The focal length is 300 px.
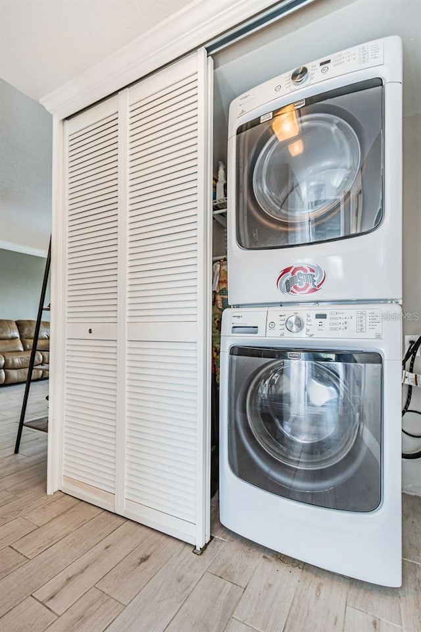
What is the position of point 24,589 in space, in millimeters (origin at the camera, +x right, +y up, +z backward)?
(-684, -1006, -1090)

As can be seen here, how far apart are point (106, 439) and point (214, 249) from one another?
143 centimetres

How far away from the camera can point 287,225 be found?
1.25 meters

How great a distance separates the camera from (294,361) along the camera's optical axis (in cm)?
117

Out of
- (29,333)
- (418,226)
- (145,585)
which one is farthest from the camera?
(29,333)

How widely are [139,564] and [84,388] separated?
2.92ft

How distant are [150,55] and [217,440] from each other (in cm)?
210

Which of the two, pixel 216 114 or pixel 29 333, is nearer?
pixel 216 114

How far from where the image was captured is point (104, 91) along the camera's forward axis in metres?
1.59

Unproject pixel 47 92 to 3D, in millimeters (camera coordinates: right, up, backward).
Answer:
(-950, 1298, -1721)

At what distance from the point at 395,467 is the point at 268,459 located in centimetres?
45

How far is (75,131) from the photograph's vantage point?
1779 millimetres

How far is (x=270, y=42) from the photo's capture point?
1315 millimetres

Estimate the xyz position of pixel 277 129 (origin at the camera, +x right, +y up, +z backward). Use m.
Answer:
(0.29, 0.80, -1.26)

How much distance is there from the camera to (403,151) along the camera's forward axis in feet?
5.86

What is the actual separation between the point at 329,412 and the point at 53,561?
1275mm

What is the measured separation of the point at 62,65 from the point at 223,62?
33.1 inches

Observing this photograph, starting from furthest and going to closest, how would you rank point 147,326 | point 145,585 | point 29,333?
point 29,333
point 147,326
point 145,585

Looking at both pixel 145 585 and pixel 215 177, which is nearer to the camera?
pixel 145 585

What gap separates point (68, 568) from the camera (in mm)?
1184

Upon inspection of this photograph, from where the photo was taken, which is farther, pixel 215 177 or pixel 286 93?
pixel 215 177

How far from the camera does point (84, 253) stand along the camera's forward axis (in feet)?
5.68

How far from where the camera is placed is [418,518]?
4.88 feet
